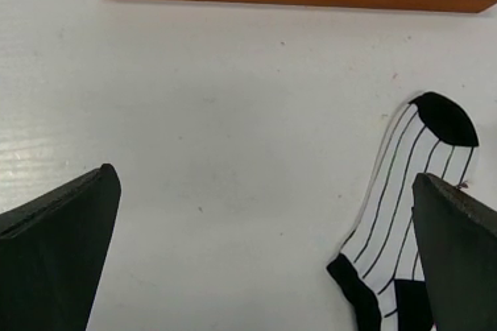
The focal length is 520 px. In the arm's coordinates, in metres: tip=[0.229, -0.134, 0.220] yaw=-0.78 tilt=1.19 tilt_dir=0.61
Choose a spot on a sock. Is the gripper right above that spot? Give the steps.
Sock: pixel (431, 136)
Spot straight below the gripper: (147, 226)
Error right in the image ≈ 0.227 m
Error up in the image ≈ 0.082 m
Image right, in the arm's axes = (cos(yaw), sin(yaw)) = (cos(-0.78), sin(-0.78)) = (0.711, -0.703)
Image up, in the arm's axes = (-sin(yaw), cos(yaw)) = (0.703, 0.711)
Move = error right × image right + error up × image up = 0.227 × (0.711, -0.703) + 0.082 × (0.703, 0.711) = (0.219, -0.101) m
Target = tip + move = (0.229, -0.134) + (0.219, -0.101) = (0.448, -0.235) m
Length of the move = √(0.219² + (-0.101)²) = 0.241 m
Lined up (within 0.02 m)? 0.241 ≥ 0.02, so no
